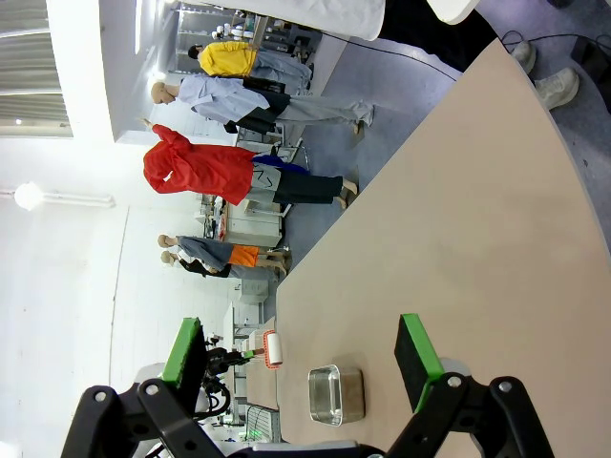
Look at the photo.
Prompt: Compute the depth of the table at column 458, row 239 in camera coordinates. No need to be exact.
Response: About 18 in

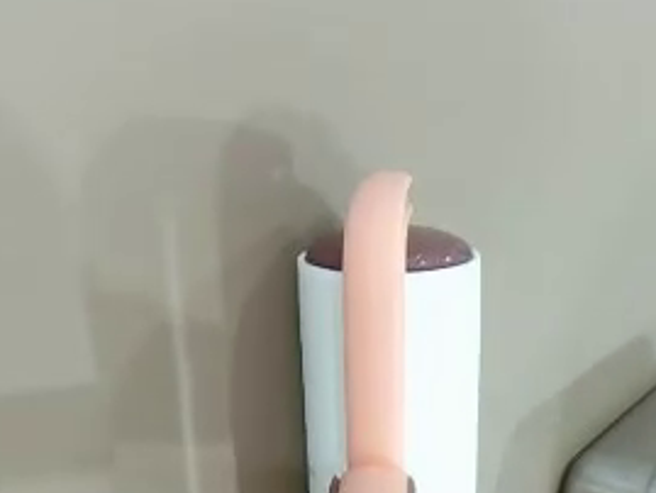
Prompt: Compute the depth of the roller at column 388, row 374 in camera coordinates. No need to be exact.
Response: About 7 in

